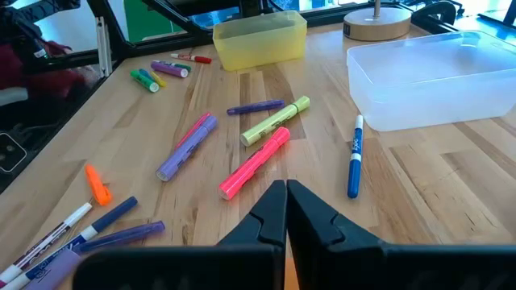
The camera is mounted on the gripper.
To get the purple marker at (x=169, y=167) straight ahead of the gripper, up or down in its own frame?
It's down.
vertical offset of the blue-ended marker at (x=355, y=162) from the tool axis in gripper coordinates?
You'd move 5.9 cm down.
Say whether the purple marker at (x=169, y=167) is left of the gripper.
Yes.
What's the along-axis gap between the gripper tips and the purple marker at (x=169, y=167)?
18.2 cm ahead.
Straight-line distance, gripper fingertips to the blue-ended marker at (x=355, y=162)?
It measures 18.9 cm.
